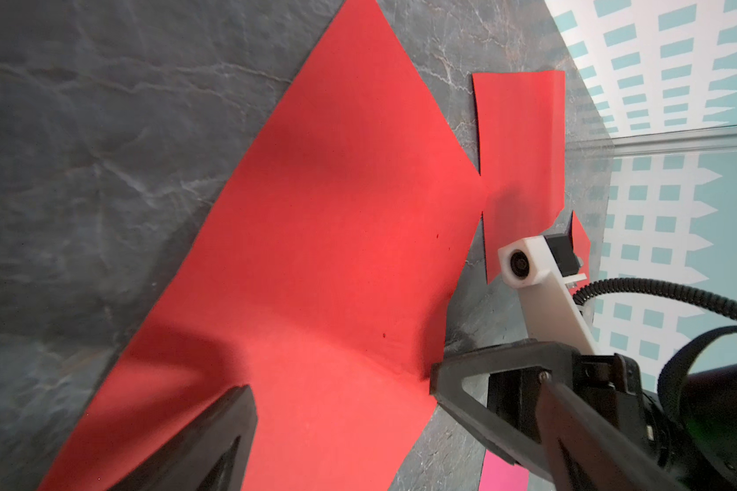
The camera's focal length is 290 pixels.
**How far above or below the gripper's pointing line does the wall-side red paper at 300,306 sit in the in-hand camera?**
up: 11 millimeters

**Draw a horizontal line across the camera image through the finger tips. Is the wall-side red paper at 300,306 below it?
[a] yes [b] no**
[b] no

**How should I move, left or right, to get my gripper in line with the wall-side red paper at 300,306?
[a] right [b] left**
[b] left

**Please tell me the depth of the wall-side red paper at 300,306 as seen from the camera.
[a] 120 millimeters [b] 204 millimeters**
[a] 120 millimeters

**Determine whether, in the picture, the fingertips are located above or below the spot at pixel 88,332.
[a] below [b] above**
[a] below

